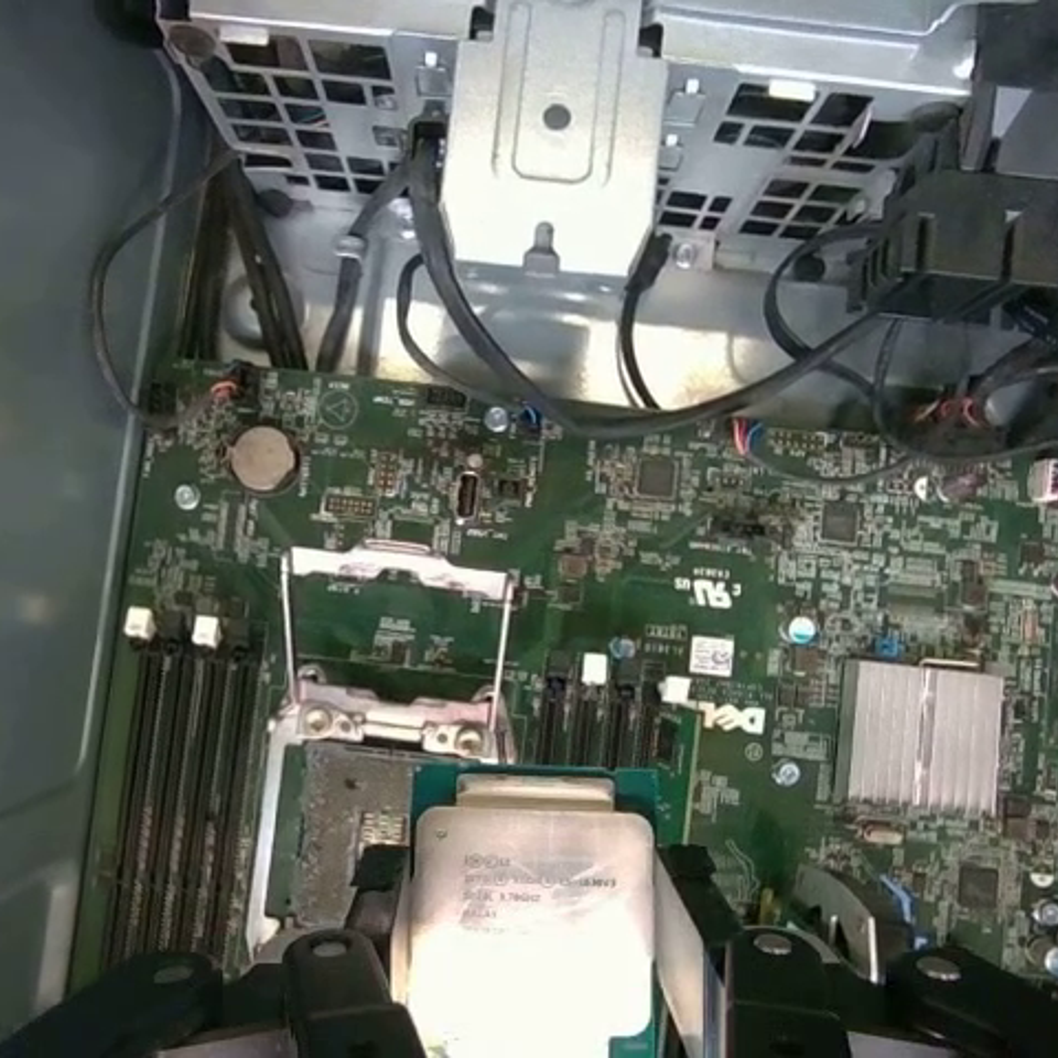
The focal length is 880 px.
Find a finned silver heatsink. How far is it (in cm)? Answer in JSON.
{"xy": [920, 726], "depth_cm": 25.8}
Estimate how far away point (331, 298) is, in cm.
29.8
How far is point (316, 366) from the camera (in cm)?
29.1
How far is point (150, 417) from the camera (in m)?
0.257
